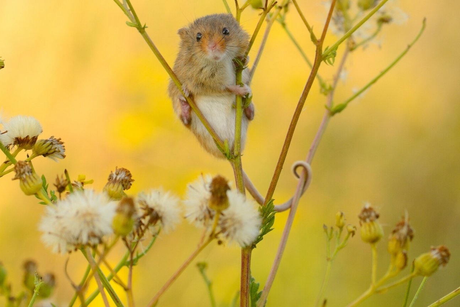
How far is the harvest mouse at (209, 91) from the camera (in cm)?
187.0
